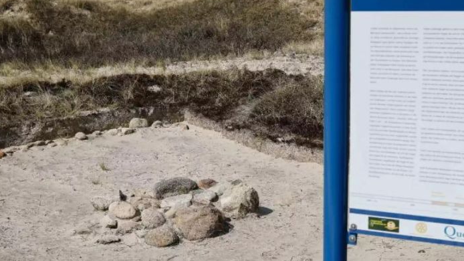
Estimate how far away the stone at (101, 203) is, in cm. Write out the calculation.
Opposite edges: (90, 201), (111, 201)
Real span: about 18.7 cm
Span in the image = 111 - 90 = 21 px
Focal length: about 590 px
Distance from the camera = focal length * real span / span in the image = 590 * 18.7 / 21 = 525.4 cm
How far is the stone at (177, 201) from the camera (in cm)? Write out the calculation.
Opposite edges: (159, 205), (192, 195)
Real span: about 30.0 cm
Span in the image = sqrt((192 - 159)^2 + (205 - 195)^2) = 34 px
Distance from the camera = focal length * real span / span in the image = 590 * 30.0 / 34 = 520.6 cm
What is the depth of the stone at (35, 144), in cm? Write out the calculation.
Opposite edges: (26, 145), (46, 142)
Real span: about 23.7 cm
Span in the image = sqrt((46 - 26)^2 + (145 - 142)^2) = 20 px
Distance from the camera = focal length * real span / span in the image = 590 * 23.7 / 20 = 699.1 cm
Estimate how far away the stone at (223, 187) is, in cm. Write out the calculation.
Opposite edges: (215, 194), (241, 180)
Real span: about 27.1 cm
Span in the image = sqrt((241 - 215)^2 + (194 - 180)^2) = 30 px
Distance from the camera = focal length * real span / span in the image = 590 * 27.1 / 30 = 533.0 cm
